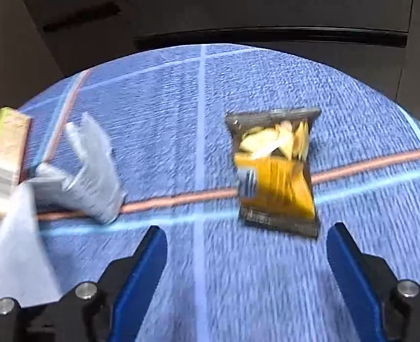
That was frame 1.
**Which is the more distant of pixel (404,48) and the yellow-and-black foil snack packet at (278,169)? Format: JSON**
{"answer": "pixel (404,48)"}

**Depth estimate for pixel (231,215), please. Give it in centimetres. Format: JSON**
{"answer_cm": 17.1}

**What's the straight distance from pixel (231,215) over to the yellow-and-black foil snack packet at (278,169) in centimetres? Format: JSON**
{"answer_cm": 4.4}

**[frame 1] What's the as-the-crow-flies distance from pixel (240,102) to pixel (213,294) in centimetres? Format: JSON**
{"answer_cm": 14.0}

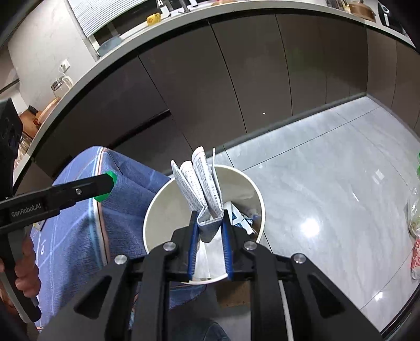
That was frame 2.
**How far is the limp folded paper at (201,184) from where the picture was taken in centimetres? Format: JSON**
{"answer_cm": 11.9}

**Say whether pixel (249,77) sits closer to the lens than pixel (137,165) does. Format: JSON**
{"answer": false}

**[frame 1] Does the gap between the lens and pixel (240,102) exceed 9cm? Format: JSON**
{"answer": true}

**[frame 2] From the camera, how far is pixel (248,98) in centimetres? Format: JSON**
{"answer_cm": 76.7}

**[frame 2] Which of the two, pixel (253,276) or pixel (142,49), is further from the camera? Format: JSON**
{"answer": "pixel (142,49)"}

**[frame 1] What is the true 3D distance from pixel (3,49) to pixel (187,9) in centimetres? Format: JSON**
{"answer_cm": 57.3}

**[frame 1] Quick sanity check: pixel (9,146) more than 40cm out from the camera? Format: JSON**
{"answer": false}

